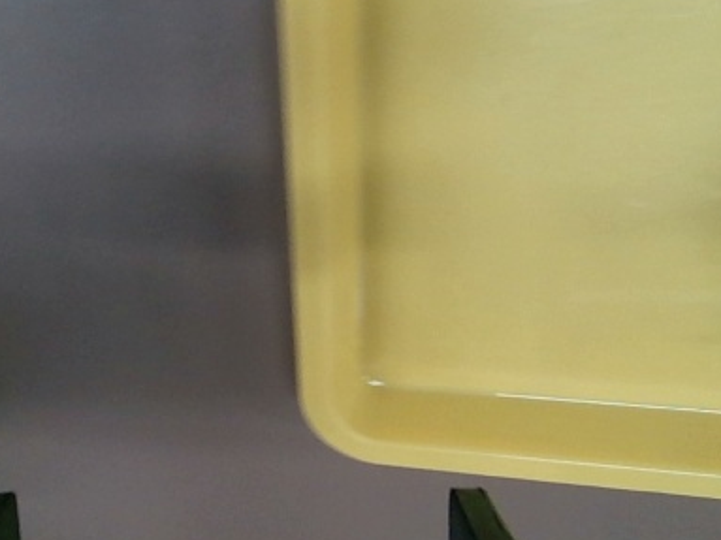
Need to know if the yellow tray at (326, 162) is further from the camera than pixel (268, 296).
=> no
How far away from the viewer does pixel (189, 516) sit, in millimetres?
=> around 425 mm
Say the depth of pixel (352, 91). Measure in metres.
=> around 0.288 m
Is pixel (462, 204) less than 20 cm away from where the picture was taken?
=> no
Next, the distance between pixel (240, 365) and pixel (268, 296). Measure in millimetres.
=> around 46 mm
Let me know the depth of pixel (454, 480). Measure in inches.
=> around 15.2 in
